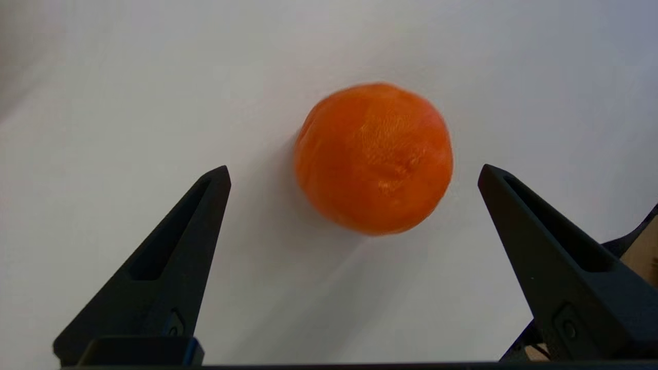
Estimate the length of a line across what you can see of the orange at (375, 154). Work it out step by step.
Real size ≈ 6.4 cm
Edge pixels: (343, 226), (405, 90)
Size in pixels = √((405 − 343)² + (226 − 90)²) = 149 px
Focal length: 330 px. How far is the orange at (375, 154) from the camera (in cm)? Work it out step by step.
Depth = focal length × real size ÷ size in pixels = 330 × 6.4 ÷ 149 = 14.2 cm
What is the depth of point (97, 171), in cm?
16.7
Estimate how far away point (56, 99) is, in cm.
16.1
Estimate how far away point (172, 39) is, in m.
0.173
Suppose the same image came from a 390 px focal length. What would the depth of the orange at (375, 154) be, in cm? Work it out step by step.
Depth = focal length × real size ÷ size in pixels = 390 × 6.4 ÷ 149 = 16.8 cm
